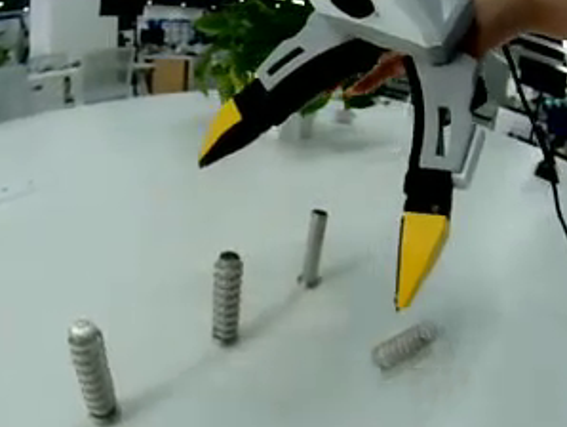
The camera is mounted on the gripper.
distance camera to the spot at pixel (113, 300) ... 260 mm
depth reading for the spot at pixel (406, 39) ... 179 mm
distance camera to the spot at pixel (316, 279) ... 301 mm
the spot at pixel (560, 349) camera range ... 266 mm
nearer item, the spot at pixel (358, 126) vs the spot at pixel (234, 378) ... The spot at pixel (234, 378)
